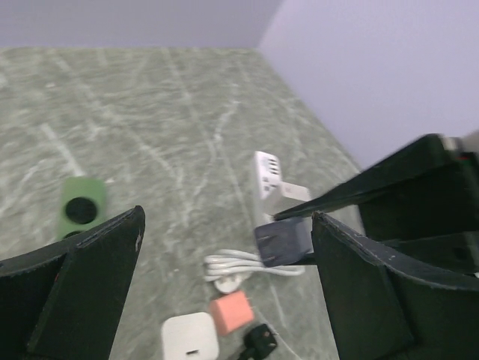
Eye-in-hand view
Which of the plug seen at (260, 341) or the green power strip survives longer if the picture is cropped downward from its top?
the plug
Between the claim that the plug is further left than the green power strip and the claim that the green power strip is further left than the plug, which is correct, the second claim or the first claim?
the second claim
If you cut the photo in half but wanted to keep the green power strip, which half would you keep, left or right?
left
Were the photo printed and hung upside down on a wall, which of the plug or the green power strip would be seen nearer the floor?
the green power strip
